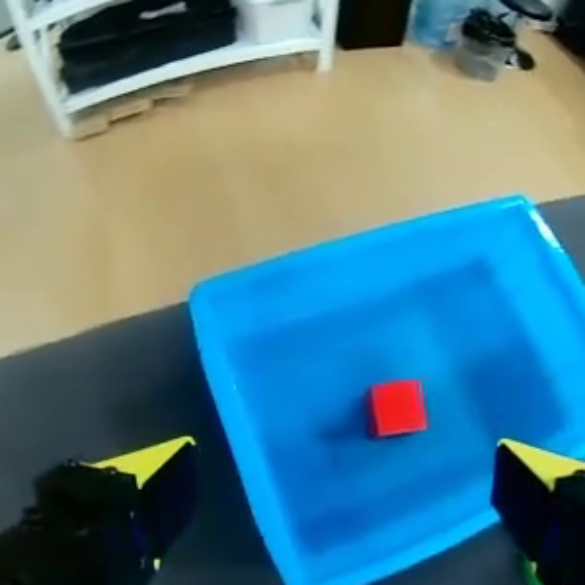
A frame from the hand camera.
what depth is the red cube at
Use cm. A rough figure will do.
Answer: 22 cm
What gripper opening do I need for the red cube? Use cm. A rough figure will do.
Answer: 3 cm
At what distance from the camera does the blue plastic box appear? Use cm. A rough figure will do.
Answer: 18 cm
